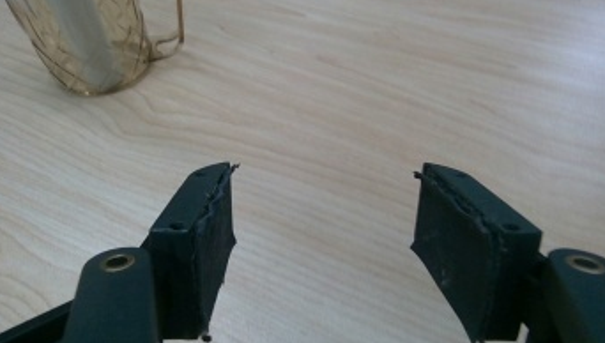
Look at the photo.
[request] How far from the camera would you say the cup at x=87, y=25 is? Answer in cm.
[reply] 22.7cm.
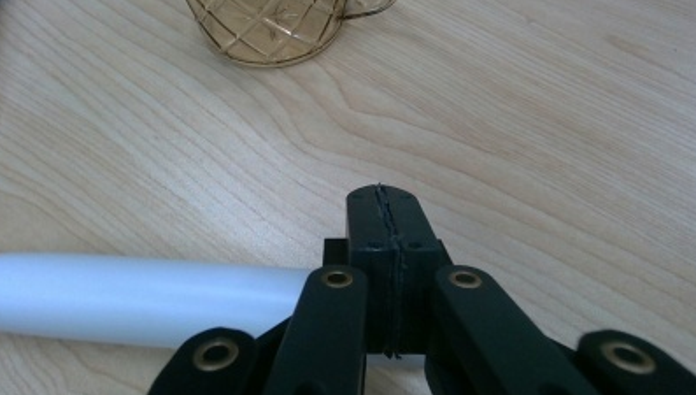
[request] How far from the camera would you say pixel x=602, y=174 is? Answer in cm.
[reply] 14.5cm.
